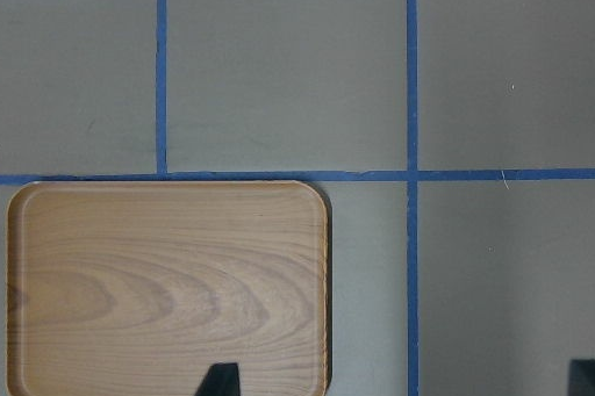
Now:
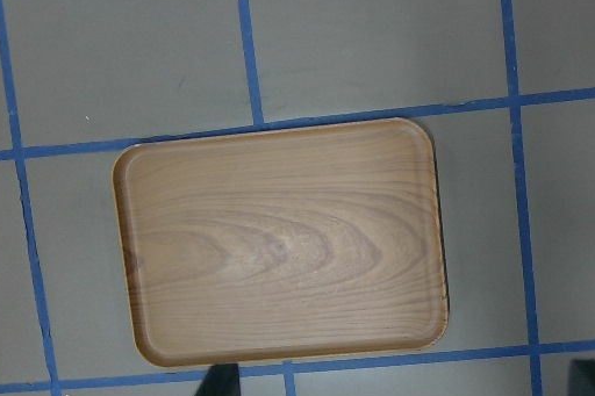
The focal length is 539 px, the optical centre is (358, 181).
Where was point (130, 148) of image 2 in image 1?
[30, 184]
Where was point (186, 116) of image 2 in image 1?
[91, 158]
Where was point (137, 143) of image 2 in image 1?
[38, 180]
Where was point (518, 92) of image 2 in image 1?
[417, 167]
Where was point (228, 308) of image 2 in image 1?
[107, 356]
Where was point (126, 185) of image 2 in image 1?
[21, 220]
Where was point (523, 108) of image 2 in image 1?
[420, 183]
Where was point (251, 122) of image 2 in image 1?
[154, 170]
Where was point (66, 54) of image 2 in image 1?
out of view
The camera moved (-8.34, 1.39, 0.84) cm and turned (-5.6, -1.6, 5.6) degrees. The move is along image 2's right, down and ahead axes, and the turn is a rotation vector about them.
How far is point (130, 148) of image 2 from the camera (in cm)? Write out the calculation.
Match in image 1: (30, 184)
Lens distortion: small
Without the rotation = (30, 184) rotated by (5.6, 1.6, -5.6) degrees = (49, 163)
Shift in x = 49 − 130 = -81 px
Pixels from centre = 49 − 358 = -309 px
Depth = (focal length × move right − pixels from centre × move ahead) ÷ shift = (539 × (-8.34) − (-309) × 0.84) ÷ (-81) = (-4495.26 − (-259.56)) ÷ (-81) = -4235.7 ÷ (-81) = 52.3 cm
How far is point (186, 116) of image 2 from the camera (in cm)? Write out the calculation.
Match in image 1: (91, 158)
Lens distortion: small
Without the rotation = (91, 158) rotated by (5.6, 1.6, -5.6) degrees = (104, 131)
Shift in x = 104 − 186 = -82 px
Pixels from centre = 104 − 358 = -254 px
Depth = (focal length × move right − pixels from centre × move ahead) ÷ shift = (539 × (-8.34) − (-254) × 0.84) ÷ (-82) = (-4495.26 − (-213.36)) ÷ (-82) = -4281.9 ÷ (-82) = 52.2 cm
